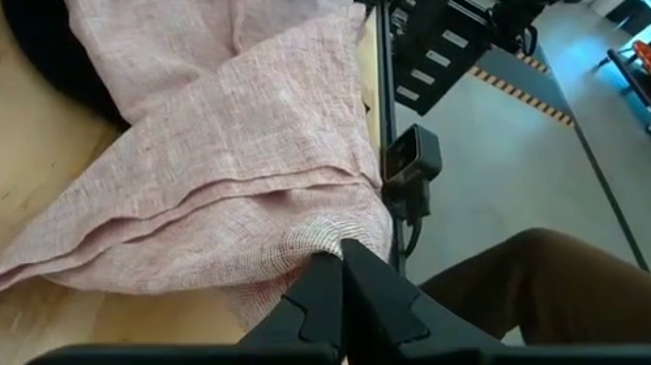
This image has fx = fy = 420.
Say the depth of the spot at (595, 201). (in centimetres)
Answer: 214.5
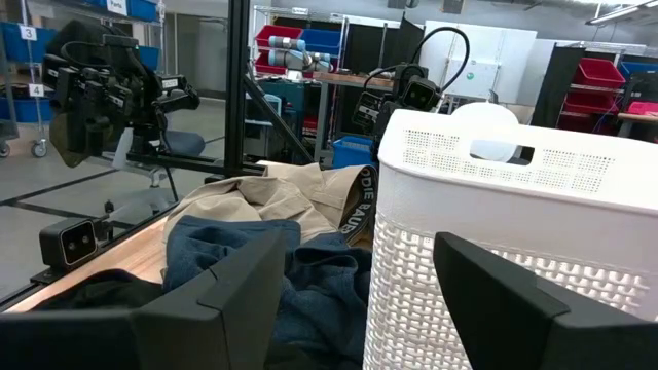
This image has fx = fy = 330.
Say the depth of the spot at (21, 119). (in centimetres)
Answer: 309.8
